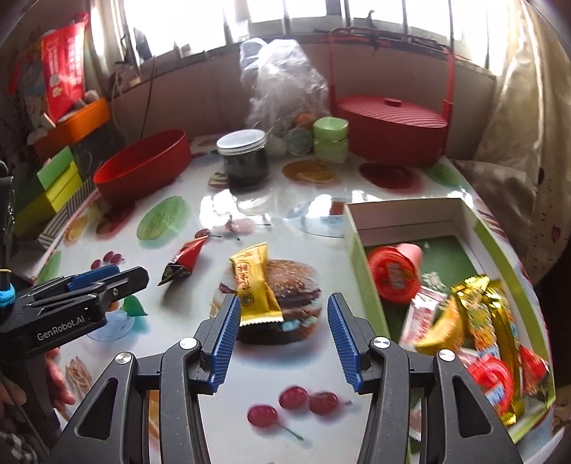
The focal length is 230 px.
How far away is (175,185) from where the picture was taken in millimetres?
342

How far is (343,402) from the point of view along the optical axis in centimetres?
11.8

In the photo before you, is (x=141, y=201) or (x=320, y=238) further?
(x=141, y=201)

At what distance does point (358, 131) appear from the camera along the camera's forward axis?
0.321 metres

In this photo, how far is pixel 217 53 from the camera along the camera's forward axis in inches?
15.82

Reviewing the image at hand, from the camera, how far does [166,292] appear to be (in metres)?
0.196

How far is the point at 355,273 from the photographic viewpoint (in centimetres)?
18.9

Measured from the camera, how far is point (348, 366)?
0.240ft

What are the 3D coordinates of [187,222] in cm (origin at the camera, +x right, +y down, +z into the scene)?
(-12.3, -1.2, 26.7)

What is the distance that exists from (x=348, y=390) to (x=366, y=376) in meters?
0.086

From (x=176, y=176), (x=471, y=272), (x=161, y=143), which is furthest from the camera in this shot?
(x=161, y=143)

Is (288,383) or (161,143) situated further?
(161,143)

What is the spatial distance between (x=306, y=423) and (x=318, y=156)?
0.333 m

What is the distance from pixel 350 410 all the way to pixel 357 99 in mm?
460

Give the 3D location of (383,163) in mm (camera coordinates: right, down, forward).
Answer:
(157, -111, 329)

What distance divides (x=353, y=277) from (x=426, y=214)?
0.115m

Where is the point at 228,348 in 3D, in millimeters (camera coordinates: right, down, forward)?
(-24, 48, 83)

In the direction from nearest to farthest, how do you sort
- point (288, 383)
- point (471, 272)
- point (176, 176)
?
1. point (288, 383)
2. point (471, 272)
3. point (176, 176)

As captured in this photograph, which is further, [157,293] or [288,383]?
[157,293]

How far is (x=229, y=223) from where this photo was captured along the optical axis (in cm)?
25.8

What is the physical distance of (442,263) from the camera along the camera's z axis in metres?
0.183

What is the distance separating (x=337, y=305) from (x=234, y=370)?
99 mm

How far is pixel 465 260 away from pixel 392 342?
0.182 m
